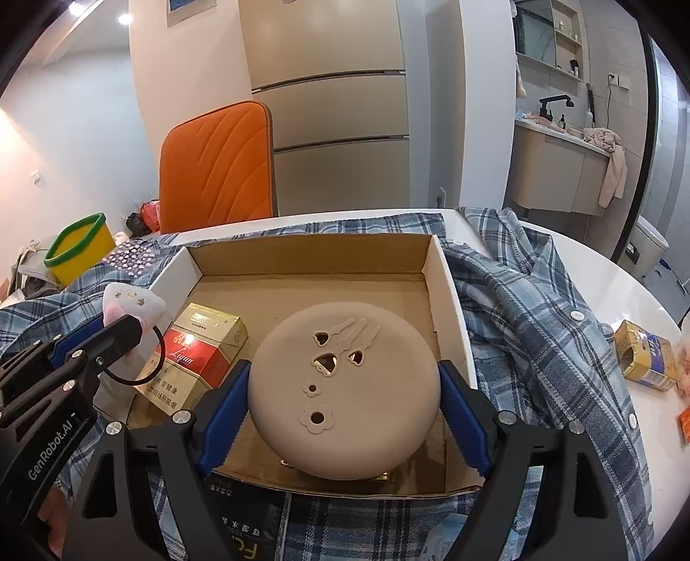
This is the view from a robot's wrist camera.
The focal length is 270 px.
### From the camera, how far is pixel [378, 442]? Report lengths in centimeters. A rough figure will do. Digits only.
8

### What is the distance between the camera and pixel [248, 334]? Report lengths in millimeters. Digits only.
197

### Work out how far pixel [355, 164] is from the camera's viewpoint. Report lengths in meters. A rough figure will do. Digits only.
0.87

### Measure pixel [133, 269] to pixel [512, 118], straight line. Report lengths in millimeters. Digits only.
1274

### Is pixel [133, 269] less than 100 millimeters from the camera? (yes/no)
No

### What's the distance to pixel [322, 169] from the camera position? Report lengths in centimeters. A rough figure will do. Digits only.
88

